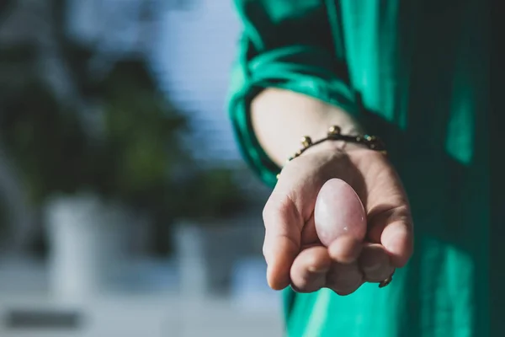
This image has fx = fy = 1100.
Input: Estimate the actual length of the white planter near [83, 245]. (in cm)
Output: 19.7 cm end to end.
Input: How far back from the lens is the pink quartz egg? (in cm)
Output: It's about 60.0 cm away.
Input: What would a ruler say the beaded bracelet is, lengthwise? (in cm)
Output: Around 5.9 cm long.
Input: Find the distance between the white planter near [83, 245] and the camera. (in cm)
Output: Approximately 201.0 cm.
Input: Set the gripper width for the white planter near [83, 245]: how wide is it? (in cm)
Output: Somewhere near 13.9 cm.
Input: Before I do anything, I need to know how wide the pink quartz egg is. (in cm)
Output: That'd be about 3.1 cm.
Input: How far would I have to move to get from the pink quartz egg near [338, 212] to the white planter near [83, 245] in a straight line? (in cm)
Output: About 145.8 cm, straight-line.
